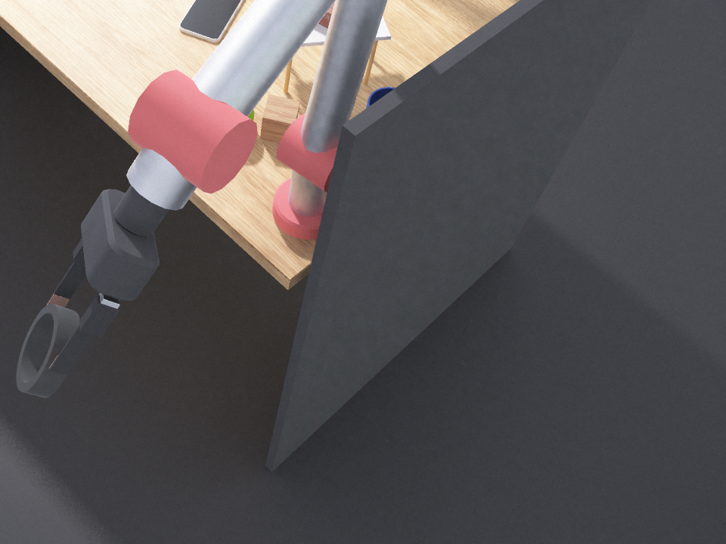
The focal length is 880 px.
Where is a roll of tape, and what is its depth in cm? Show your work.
Location: (39, 348)
Opposite edges: (35, 394), (58, 305)
Apparent size = √((58 - 35)² + (394 - 305)²) = 92 px
Physical size ≈ 9.3 cm
Distance from the camera = focal length · physical size / apparent size = 880 · 9.3 / 92 = 89.0 cm
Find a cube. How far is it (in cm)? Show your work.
Location: (278, 117)
Opposite edges: (274, 141), (284, 97)
Apparent size = √((284 - 274)² + (141 - 97)²) = 45 px
Physical size ≈ 7.3 cm
Distance from the camera = focal length · physical size / apparent size = 880 · 7.3 / 45 = 142.8 cm
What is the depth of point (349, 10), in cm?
105.7
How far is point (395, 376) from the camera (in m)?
2.097
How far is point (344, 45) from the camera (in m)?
1.093
